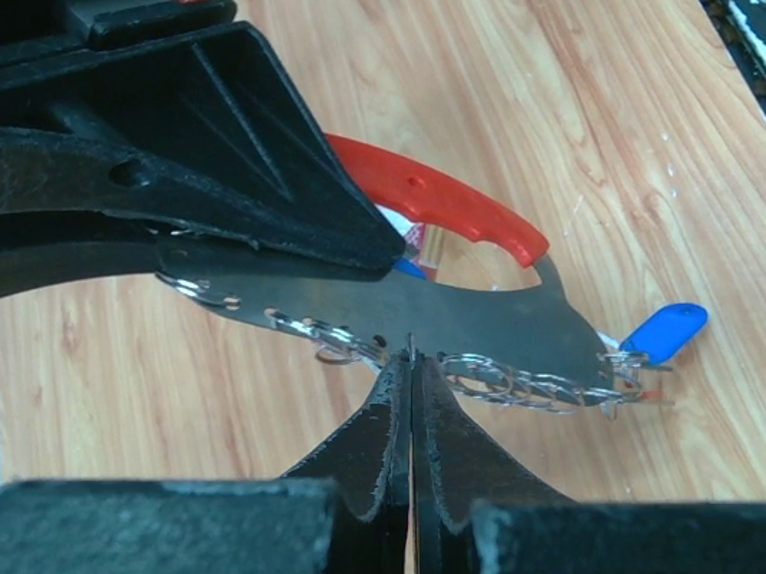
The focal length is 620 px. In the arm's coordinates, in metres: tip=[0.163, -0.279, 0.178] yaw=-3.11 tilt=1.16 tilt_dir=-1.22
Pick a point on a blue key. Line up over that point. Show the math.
Blue key: pixel (675, 324)
Where the gripper would land: (491, 375)
Error right in the image ≈ 0.026 m
Error up in the image ≈ 0.026 m
Image right, in the arm's axes = (cos(yaw), sin(yaw)) = (cos(-3.11), sin(-3.11)) = (-1.000, -0.032)
Image up, in the arm's axes = (-sin(yaw), cos(yaw)) = (0.032, -1.000)
Move = error right × image right + error up × image up = 0.026 × (-1.000, -0.032) + 0.026 × (0.032, -1.000) = (-0.025, -0.027) m
Goal = tip + move = (0.163, -0.279) + (-0.025, -0.027) = (0.138, -0.306) m
Length of the move = √((-0.025)² + (-0.027)²) = 0.037 m
Lined up before the move (within 0.02 m)? 0.037 ≥ 0.02, so no
